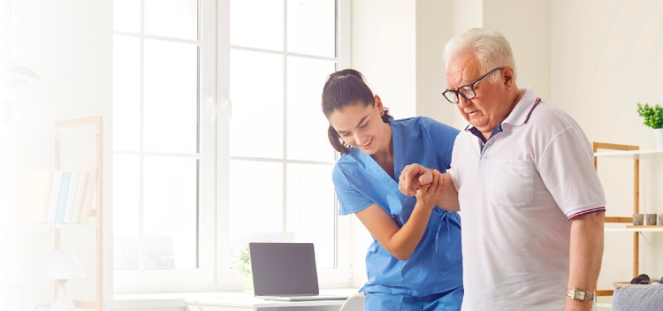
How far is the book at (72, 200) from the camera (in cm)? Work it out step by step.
Edges: (76, 171), (67, 223)
Physical size ≈ 19.9 cm
Apparent size = √((76 - 67)² + (223 - 171)²) = 53 px
Focal length ≈ 890 px
Depth = focal length × physical size / apparent size = 890 × 19.9 / 53 = 334.2 cm
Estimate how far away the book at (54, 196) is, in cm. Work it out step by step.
Edges: (58, 169), (49, 223)
Physical size ≈ 20.0 cm
Apparent size = √((58 - 49)² + (223 - 169)²) = 55 px
Depth = focal length × physical size / apparent size = 890 × 20.0 / 55 = 323.6 cm
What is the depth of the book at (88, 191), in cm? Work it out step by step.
Edges: (90, 167), (86, 223)
Physical size ≈ 21.1 cm
Apparent size = √((90 - 86)² + (223 - 167)²) = 56 px
Depth = focal length × physical size / apparent size = 890 × 21.1 / 56 = 335.3 cm
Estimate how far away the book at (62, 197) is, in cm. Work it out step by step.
Edges: (67, 171), (59, 223)
Physical size ≈ 19.7 cm
Apparent size = √((67 - 59)² + (223 - 171)²) = 53 px
Depth = focal length × physical size / apparent size = 890 × 19.7 / 53 = 330.8 cm
